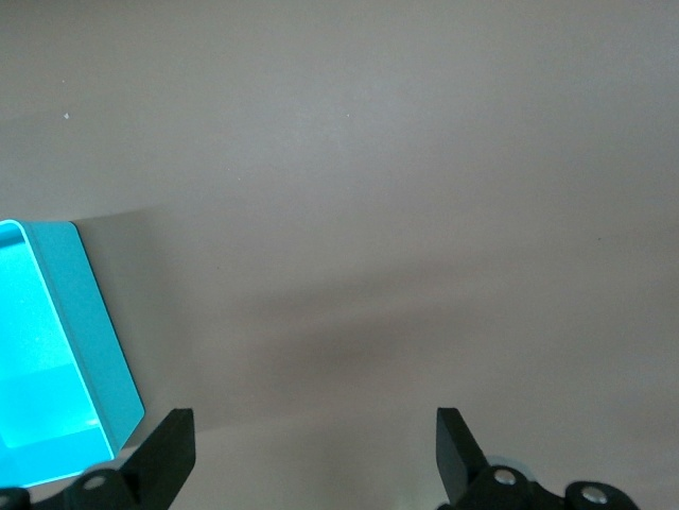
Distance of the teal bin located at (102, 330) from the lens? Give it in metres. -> 0.559
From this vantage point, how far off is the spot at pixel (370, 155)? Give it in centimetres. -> 53.3
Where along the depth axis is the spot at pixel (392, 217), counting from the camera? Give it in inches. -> 21.6
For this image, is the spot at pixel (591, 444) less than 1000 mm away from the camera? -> yes
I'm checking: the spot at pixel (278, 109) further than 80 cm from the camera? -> no
